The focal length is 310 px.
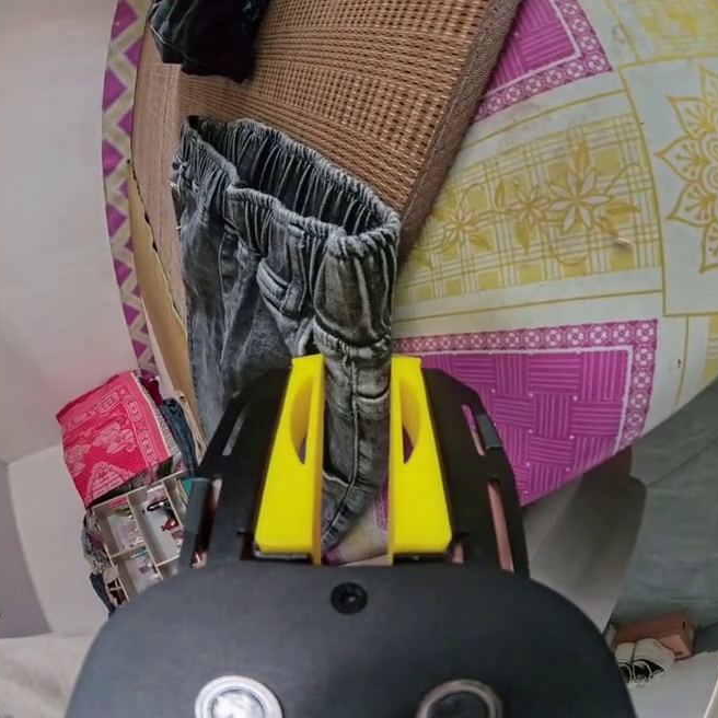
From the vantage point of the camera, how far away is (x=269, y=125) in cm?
23.7

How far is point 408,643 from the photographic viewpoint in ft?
0.128

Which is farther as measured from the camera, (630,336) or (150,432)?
(150,432)

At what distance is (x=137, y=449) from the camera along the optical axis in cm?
242.7

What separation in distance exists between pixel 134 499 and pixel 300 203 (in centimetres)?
353.0

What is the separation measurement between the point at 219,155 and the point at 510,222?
1.029 feet

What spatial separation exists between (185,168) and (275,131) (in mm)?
220

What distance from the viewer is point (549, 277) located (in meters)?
0.129

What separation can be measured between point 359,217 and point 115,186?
2.181 m

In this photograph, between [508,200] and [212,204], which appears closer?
[508,200]

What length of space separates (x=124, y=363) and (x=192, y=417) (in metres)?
2.092

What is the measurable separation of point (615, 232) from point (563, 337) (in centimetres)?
5.6

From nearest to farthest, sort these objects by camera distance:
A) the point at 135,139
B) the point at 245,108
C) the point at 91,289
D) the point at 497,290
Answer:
the point at 497,290 < the point at 245,108 < the point at 135,139 < the point at 91,289

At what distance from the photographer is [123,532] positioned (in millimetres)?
2326

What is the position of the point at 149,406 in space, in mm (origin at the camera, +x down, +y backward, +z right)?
(453, -2601, -2029)

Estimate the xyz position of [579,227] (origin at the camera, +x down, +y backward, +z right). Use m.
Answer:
(-0.059, -0.111, 0.098)

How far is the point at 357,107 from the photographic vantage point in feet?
0.553

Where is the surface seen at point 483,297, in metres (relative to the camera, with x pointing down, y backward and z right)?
(-0.033, -0.158, 0.067)

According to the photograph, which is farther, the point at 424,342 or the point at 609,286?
the point at 424,342

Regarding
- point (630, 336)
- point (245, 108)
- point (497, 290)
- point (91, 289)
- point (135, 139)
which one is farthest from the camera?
point (91, 289)

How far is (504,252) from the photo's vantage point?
0.141 m

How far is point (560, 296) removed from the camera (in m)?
0.128

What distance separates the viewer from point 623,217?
9.5cm
